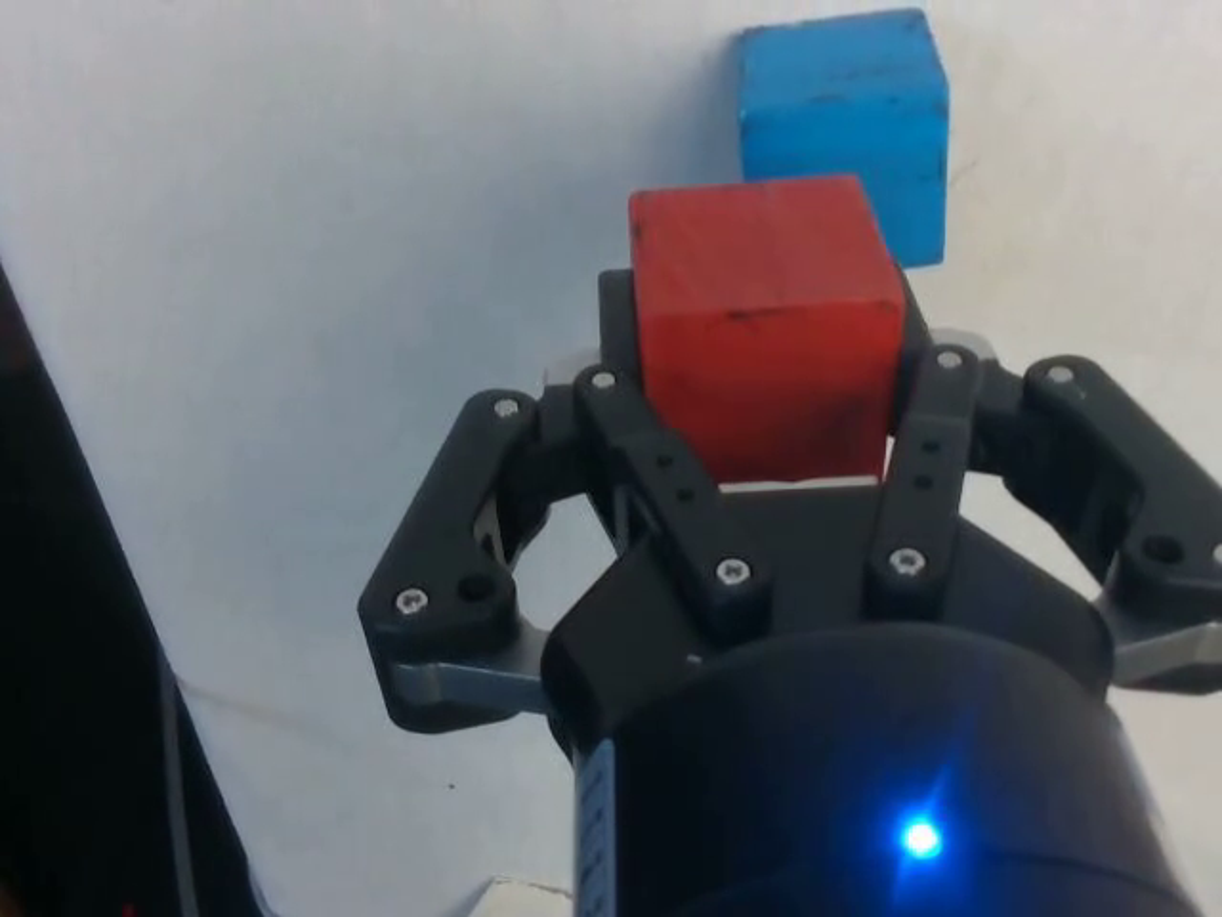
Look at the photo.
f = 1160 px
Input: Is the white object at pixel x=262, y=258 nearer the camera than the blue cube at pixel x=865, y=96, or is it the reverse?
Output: The blue cube
